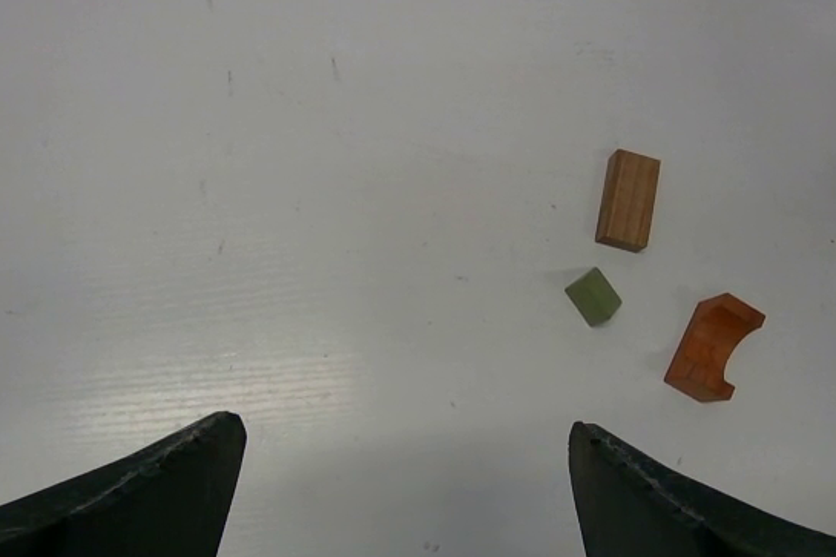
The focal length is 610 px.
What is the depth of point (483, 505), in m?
0.35
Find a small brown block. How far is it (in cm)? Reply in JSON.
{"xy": [622, 221], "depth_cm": 37.5}
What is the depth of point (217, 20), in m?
0.36
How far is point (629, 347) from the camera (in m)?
0.38
